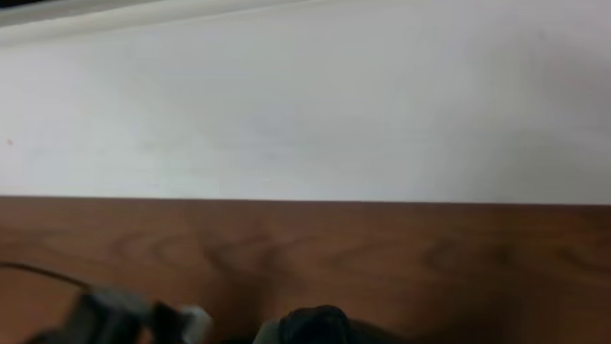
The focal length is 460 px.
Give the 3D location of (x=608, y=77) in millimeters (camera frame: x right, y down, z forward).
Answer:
(300, -93, 462)

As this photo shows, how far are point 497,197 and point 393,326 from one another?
232mm

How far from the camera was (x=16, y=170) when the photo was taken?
2.845 feet

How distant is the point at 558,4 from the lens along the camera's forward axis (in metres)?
0.413

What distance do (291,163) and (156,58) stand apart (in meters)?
0.237

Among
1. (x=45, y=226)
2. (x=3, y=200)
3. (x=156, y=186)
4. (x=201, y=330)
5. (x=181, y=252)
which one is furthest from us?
(x=3, y=200)

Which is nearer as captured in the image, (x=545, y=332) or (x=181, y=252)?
(x=545, y=332)

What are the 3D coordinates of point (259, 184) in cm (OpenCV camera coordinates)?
(-7.6, 2.1, 73.7)

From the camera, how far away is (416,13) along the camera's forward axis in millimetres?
446

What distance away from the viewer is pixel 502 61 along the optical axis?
1.542 ft

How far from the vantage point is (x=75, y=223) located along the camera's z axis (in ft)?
2.822

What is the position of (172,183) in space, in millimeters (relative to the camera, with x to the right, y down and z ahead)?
(-233, 20, 787)

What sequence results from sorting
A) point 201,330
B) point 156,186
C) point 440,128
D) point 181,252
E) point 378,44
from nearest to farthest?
point 378,44 < point 201,330 < point 440,128 < point 181,252 < point 156,186

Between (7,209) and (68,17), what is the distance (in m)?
0.592

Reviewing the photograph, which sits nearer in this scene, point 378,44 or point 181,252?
point 378,44

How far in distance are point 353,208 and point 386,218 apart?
5.6 centimetres

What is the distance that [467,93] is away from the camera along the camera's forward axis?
0.511 meters

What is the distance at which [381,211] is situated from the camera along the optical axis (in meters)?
0.699

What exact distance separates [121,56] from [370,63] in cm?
31.0

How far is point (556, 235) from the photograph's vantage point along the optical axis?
1.984ft

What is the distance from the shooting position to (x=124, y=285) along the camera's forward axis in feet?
2.424

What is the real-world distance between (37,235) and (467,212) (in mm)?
790

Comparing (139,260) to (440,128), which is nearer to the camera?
(440,128)
